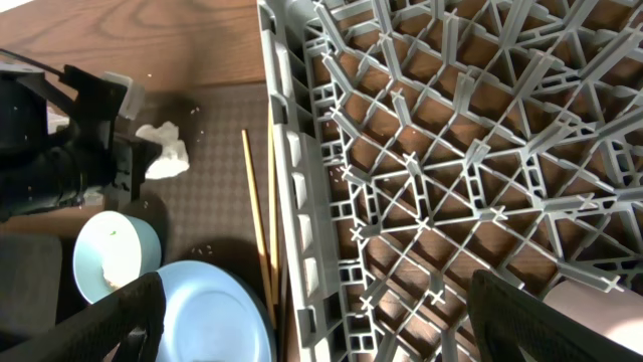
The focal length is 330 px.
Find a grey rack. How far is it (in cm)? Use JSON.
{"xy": [311, 30], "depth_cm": 38.3}
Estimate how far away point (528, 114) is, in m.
0.300
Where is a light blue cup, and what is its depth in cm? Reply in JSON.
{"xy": [111, 225], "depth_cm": 43.1}
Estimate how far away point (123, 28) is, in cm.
52.5
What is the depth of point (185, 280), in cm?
39.2
